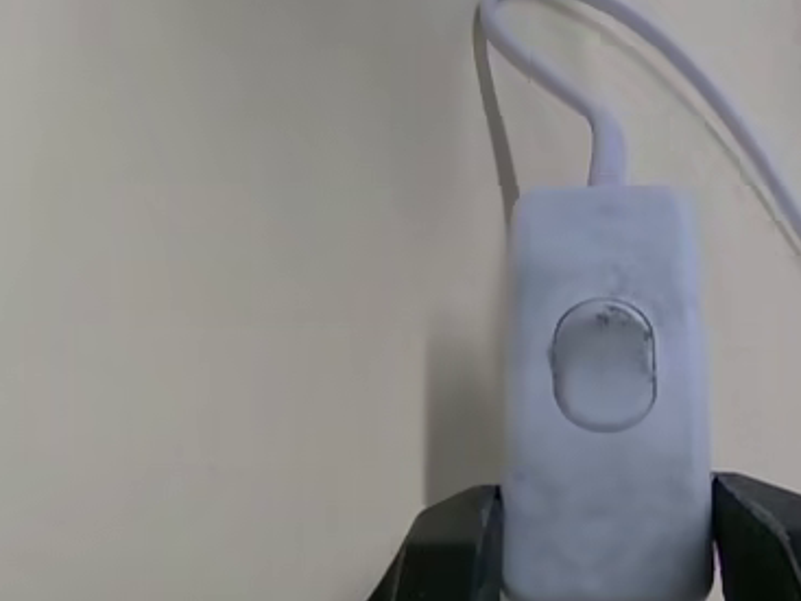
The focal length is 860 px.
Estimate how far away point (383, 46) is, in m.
0.176
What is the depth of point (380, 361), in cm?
13.8
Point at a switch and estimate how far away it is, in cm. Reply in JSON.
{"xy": [601, 420], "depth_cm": 9.7}
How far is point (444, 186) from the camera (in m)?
0.167
